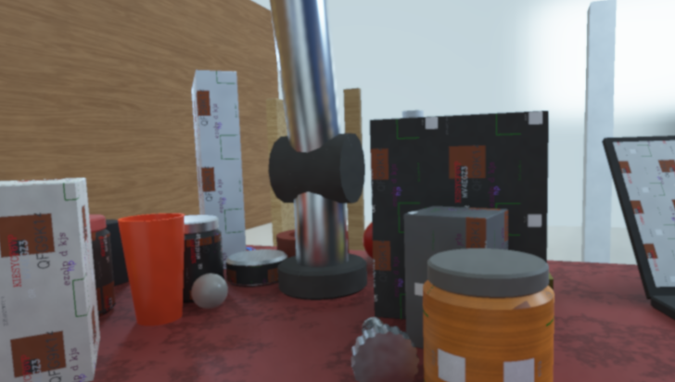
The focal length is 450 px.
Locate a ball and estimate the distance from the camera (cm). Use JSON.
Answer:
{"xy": [210, 291], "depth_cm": 50.9}

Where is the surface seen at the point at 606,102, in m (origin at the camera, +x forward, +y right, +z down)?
(1.374, 0.841, -0.276)

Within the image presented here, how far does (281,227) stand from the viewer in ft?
6.34

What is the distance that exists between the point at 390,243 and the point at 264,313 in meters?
0.16

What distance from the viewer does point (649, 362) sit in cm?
34.7

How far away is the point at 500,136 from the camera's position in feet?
1.37

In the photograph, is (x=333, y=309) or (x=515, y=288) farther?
(x=333, y=309)

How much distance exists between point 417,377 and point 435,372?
0.177 feet

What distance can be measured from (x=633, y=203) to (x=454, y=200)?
25.1cm

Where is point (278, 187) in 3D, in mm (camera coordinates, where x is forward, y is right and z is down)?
(563, -72, -4)

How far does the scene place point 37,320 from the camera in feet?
1.14

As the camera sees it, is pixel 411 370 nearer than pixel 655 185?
Yes

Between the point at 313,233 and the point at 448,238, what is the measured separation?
0.22 m

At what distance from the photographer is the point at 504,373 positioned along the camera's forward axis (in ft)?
0.87

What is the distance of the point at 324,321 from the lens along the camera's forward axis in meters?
0.47

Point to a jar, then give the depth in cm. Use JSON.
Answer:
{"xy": [489, 335], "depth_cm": 26.6}

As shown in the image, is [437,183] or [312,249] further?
[312,249]

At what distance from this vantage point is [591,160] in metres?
1.41

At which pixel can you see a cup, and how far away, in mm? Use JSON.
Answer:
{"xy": [155, 265], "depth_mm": 471}

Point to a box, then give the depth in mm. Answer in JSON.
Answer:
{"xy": [220, 155], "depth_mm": 699}

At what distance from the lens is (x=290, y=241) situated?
68.2cm
